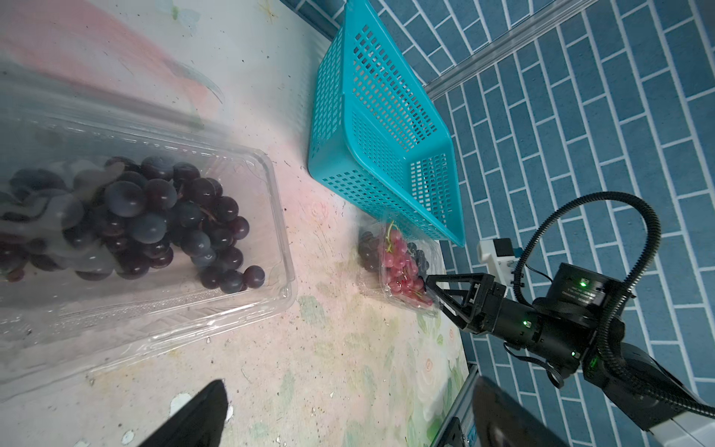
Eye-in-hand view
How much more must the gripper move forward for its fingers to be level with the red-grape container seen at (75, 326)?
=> 5.6 cm
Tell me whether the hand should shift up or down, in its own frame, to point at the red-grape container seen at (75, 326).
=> down
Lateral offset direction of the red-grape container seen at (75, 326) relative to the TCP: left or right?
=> left
